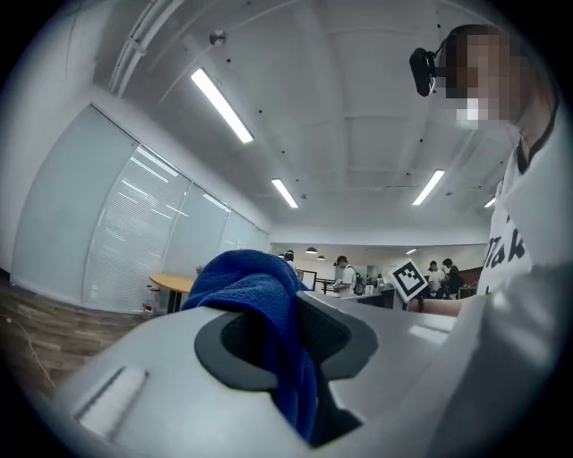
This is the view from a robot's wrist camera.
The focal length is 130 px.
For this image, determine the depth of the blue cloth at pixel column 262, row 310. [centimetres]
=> 7
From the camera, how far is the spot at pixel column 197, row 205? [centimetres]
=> 231
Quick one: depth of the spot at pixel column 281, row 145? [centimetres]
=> 260
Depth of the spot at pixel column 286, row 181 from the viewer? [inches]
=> 141
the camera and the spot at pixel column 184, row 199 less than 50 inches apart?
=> No
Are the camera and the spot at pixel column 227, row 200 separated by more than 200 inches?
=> No
